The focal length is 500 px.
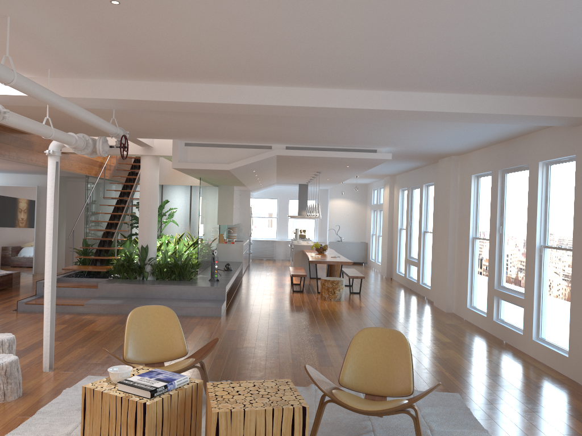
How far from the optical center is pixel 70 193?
13.3m

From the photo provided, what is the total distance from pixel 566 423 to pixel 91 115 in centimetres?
477

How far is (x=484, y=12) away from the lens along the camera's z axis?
9.40 ft

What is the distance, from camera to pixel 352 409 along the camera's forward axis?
330cm

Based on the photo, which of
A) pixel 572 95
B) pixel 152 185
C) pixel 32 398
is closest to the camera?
pixel 32 398

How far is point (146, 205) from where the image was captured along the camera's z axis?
8.91 meters

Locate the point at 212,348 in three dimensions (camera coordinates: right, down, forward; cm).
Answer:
(-64, 108, 416)

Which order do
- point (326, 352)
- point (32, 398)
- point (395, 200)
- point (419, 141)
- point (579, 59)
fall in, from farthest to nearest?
point (395, 200)
point (419, 141)
point (326, 352)
point (32, 398)
point (579, 59)

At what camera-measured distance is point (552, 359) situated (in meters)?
5.59

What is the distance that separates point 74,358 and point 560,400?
482 centimetres

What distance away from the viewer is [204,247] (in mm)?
10523

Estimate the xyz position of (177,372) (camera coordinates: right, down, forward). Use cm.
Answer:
(-89, 121, 395)

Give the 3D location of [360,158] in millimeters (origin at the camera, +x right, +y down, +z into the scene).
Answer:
(1090, -938, 7957)

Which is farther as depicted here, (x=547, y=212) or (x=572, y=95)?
(x=547, y=212)

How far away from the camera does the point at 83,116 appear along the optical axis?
14.2 ft

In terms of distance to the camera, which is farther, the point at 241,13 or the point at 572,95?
the point at 572,95

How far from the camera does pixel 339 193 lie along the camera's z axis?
17291mm

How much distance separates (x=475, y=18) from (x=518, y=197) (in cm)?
426

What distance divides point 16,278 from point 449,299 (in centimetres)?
827

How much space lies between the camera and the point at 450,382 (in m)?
4.97

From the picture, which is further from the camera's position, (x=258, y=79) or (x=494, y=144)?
(x=494, y=144)

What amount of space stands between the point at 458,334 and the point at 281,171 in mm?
5235

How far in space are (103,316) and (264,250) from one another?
10446mm
